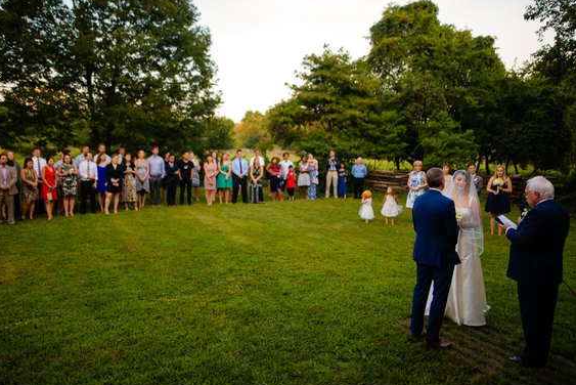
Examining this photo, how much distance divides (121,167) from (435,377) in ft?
37.4

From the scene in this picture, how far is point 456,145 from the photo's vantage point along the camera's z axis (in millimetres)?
18978

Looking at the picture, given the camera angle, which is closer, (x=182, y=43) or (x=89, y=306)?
(x=89, y=306)

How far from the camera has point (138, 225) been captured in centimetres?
1011

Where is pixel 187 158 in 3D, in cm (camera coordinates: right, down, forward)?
(-409, -140, 1425)

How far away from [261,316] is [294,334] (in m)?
0.60

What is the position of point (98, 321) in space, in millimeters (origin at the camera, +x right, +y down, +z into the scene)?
(-2402, 1628, 4393)

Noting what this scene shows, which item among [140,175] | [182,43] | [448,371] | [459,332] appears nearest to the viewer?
[448,371]

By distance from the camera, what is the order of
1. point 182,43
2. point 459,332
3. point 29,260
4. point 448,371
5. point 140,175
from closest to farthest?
point 448,371 < point 459,332 < point 29,260 < point 140,175 < point 182,43

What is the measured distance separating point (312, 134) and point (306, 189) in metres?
3.37

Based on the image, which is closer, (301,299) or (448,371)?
(448,371)

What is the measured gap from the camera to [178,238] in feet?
29.0

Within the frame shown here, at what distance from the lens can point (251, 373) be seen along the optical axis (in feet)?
11.4

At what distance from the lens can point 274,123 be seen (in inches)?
854

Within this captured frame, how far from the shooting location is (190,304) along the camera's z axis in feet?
16.4

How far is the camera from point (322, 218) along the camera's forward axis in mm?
12139

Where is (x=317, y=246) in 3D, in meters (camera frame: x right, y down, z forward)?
(0.69, 1.27, 8.37)

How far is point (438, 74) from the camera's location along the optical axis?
22016 mm

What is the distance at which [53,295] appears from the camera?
5.15 m

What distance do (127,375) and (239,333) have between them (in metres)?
1.29

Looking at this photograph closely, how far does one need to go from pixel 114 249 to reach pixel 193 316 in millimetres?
4042

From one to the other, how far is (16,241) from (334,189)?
1366 cm

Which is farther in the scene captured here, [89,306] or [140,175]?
[140,175]
